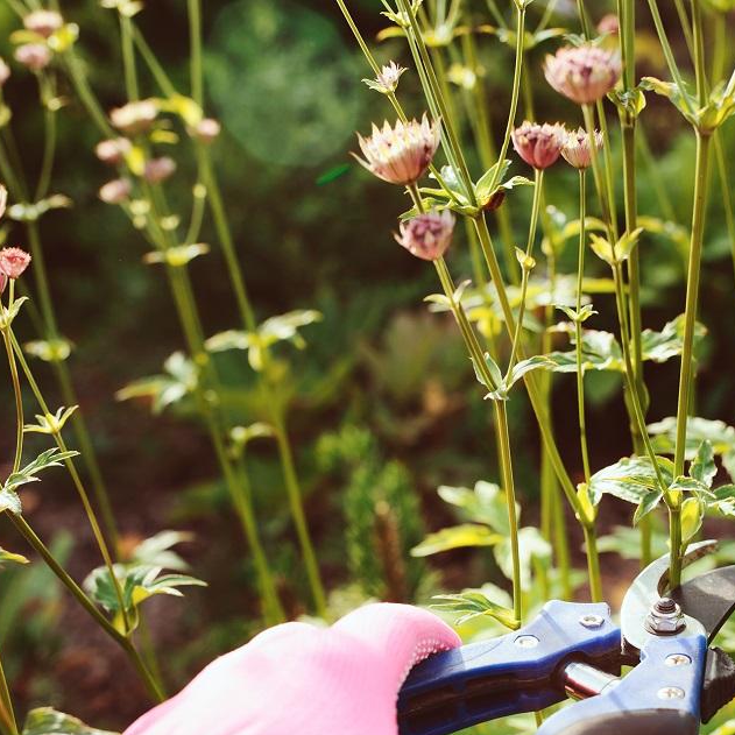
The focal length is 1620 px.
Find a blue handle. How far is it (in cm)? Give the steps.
Location: (503, 672)
Edge pixels: (398, 720), (615, 623)
Apparent size = sqrt((615 - 398)**2 + (720 - 623)**2) = 238 px
Physical size ~ 8.3 cm
Distance from the camera = focal length * physical size / apparent size = 1620 * 8.3 / 238 = 56.5 cm
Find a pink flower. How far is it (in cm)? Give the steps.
Location: (401, 149)
Edge pixels: (361, 162), (439, 135)
Apparent size = sqrt((439 - 361)**2 + (162 - 135)**2) = 83 px
Physical size ~ 2.7 cm
Distance from the camera = focal length * physical size / apparent size = 1620 * 2.7 / 83 = 52.7 cm
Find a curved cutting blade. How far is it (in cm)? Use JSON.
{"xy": [688, 593], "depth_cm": 59.4}
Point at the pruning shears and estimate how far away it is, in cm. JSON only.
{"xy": [594, 686], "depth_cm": 54.5}
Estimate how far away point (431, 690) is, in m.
0.563
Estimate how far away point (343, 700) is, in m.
0.510
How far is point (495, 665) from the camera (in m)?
0.562
